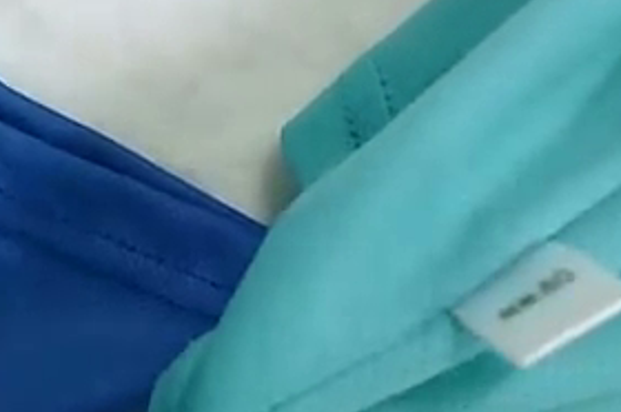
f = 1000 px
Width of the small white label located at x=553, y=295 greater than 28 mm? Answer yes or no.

No.

